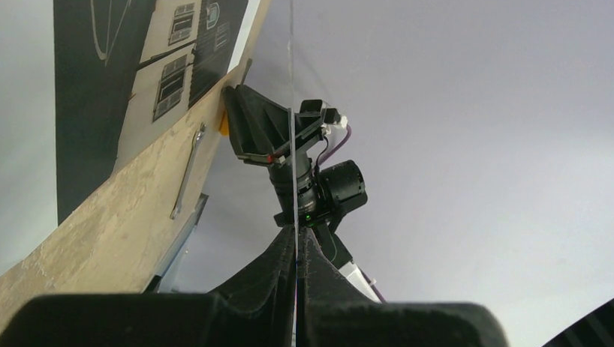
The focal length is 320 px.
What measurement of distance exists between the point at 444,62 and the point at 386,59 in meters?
0.092

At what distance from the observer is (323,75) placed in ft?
1.732

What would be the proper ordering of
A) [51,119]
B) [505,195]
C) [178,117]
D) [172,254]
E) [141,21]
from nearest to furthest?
[51,119] → [141,21] → [178,117] → [172,254] → [505,195]

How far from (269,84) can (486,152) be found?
400 mm

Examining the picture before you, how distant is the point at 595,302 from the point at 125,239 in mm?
955

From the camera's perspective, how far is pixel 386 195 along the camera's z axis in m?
0.621

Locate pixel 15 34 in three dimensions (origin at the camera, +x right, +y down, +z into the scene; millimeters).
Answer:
(-72, -35, 82)

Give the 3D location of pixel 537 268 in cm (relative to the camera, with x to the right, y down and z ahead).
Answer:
(50.2, 20.7, 67.7)

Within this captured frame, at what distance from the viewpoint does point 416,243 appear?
668 mm

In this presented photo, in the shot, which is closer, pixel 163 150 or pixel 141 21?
pixel 141 21

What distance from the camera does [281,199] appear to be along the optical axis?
0.440m

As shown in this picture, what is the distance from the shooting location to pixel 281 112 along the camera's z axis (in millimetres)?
398

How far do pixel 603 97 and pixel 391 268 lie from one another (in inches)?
19.25

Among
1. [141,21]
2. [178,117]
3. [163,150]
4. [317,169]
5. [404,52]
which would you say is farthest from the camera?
[404,52]

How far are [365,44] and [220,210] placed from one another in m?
0.422

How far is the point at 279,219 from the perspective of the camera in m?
0.467

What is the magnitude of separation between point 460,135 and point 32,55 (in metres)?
0.581

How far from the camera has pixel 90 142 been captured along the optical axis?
5.31 inches

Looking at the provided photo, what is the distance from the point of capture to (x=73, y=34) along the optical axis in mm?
100

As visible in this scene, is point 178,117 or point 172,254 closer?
point 178,117

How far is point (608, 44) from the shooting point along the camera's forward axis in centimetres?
47.8

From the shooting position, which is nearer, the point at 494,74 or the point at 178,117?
the point at 178,117

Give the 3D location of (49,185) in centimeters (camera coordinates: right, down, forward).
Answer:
(-9.5, 0.4, 12.0)
